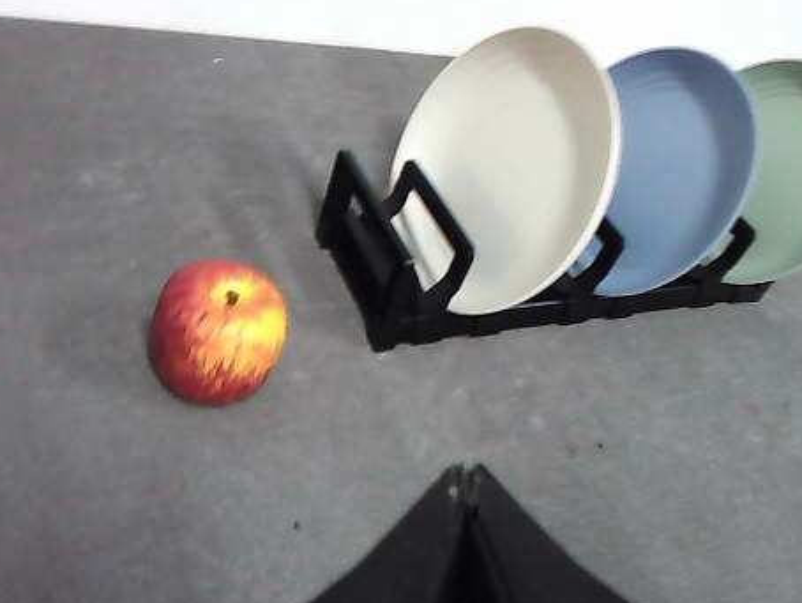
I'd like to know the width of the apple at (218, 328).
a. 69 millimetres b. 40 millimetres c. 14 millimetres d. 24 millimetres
a. 69 millimetres
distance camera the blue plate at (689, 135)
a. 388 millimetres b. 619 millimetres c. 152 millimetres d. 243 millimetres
b. 619 millimetres
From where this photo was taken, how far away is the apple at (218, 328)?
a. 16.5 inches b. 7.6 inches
a. 16.5 inches
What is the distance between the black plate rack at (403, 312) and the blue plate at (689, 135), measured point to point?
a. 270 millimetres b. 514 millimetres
a. 270 millimetres
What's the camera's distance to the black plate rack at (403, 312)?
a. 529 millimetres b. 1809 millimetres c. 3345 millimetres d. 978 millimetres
a. 529 millimetres
